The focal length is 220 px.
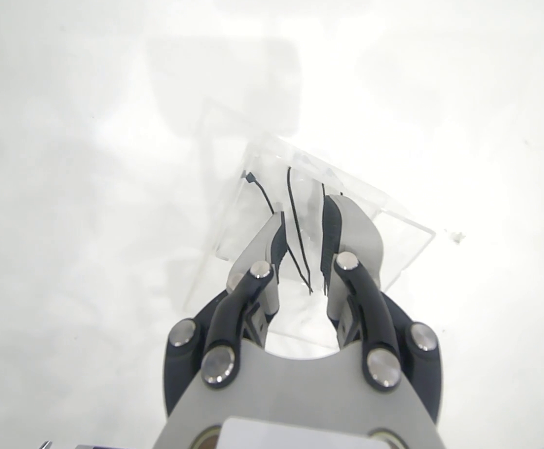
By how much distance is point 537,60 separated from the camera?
8.6 cm

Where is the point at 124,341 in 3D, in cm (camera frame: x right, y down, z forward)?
(-11.4, 9.1, 19.8)

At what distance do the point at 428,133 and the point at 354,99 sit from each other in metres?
0.047

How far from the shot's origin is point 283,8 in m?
0.088

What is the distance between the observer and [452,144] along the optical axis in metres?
0.108

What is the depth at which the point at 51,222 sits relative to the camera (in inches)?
5.76

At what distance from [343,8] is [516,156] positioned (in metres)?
0.130

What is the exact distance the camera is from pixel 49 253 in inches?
6.20

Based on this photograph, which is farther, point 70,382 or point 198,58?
point 70,382

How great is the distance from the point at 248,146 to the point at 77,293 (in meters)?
0.158

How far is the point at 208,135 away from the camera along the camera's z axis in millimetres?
117

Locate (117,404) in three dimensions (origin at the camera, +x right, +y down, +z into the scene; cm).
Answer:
(-14.5, 17.1, 24.4)

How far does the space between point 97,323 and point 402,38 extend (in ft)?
0.872

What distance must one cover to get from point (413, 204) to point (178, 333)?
0.459 feet

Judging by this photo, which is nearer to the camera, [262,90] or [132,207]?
[262,90]

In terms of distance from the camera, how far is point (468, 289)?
161 millimetres

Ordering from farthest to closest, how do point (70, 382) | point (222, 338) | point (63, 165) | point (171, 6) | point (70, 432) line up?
point (70, 432) → point (70, 382) → point (63, 165) → point (171, 6) → point (222, 338)

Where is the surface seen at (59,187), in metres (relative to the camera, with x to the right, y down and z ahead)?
(-0.113, -0.021, 0.136)

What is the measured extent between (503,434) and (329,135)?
1.672 feet

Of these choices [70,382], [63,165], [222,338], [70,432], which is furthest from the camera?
[70,432]

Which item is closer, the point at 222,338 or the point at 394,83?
the point at 222,338

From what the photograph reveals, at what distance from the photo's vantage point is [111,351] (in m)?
0.204

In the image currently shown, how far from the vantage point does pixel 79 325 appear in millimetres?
189
